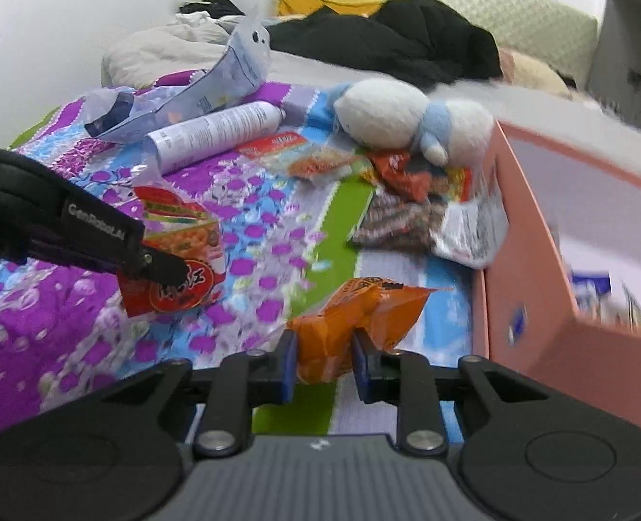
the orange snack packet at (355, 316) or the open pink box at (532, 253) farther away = open pink box
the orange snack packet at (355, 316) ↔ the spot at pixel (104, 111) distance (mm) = 456
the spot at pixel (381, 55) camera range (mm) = 696
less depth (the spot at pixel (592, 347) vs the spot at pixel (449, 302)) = spot at pixel (592, 347)
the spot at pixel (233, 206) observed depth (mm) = 373
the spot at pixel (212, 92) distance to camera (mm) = 432
